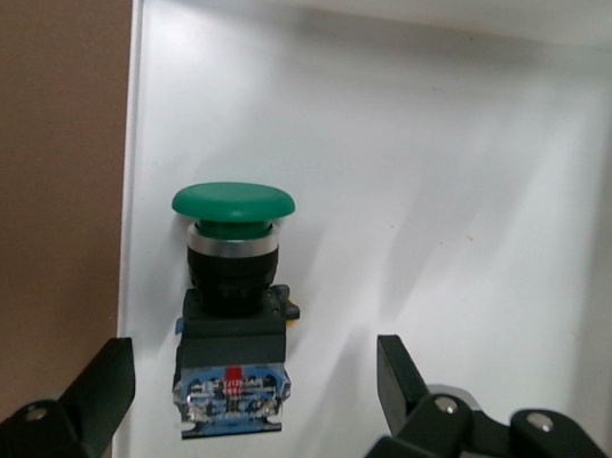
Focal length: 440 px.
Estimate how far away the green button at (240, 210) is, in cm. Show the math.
Physical size ≈ 3.6 cm
Opposite edges: (174, 210), (294, 210)
Size in the image = 294 − 174 = 120 px
Distance from the camera = focal length × physical size / size in the image = 440 × 3.6 / 120 = 13.2 cm
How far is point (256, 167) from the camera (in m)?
0.23
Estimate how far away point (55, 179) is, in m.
0.22
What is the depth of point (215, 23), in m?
0.21
